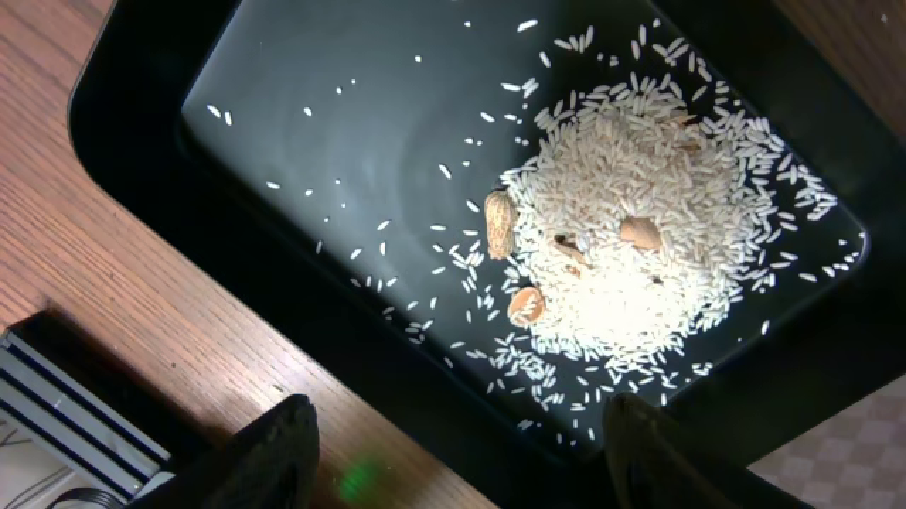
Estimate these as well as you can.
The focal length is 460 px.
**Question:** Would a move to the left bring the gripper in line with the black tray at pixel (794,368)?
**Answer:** no

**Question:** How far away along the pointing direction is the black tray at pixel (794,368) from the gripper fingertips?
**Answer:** approx. 7.1 centimeters

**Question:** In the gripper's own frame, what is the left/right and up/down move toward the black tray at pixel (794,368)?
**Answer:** right 13.4 centimeters, down 4.7 centimeters

